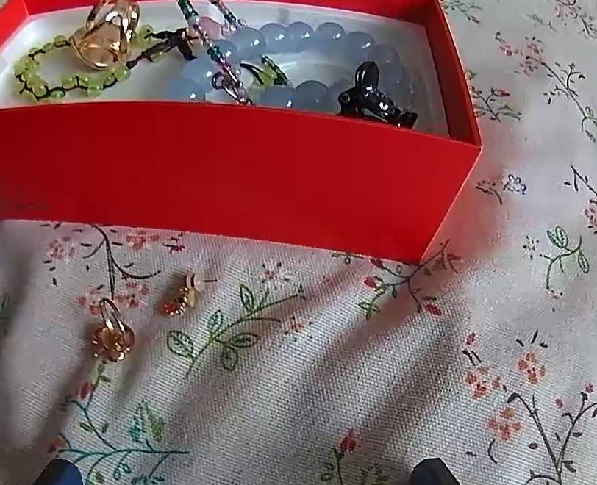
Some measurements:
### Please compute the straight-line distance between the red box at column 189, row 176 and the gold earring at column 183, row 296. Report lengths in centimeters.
3.9 centimeters

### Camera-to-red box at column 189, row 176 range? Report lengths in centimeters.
13.2 centimeters

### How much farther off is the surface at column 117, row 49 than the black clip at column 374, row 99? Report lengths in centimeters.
3.0 centimeters

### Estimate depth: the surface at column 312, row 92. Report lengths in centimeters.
13.5 centimeters

